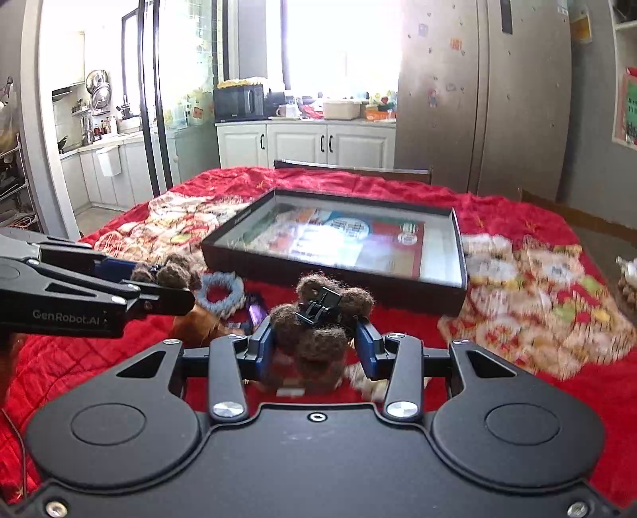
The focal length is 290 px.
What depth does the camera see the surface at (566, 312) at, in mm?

It's about 268 millimetres away.

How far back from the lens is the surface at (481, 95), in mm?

Looks like 1093 millimetres.

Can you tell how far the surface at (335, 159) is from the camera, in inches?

74.4 inches, roughly.

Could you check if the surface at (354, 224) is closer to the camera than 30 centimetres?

no

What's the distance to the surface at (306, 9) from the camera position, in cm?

The depth is 180.9 centimetres.

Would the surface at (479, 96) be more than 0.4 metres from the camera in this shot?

yes

